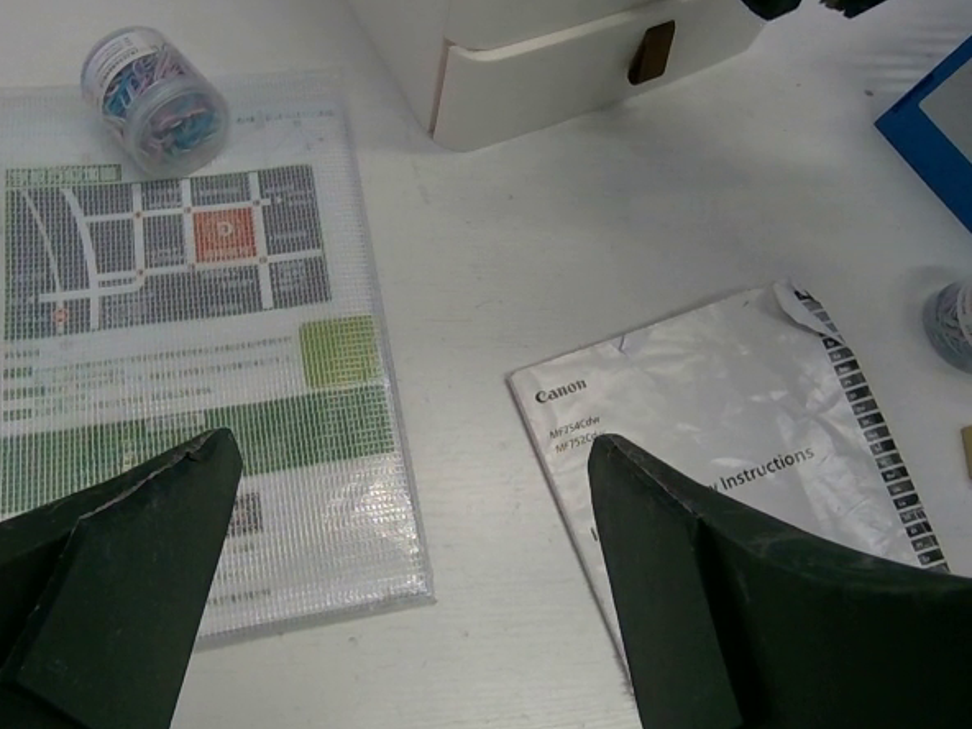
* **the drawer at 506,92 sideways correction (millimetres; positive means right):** 44
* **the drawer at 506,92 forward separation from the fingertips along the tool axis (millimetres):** 270
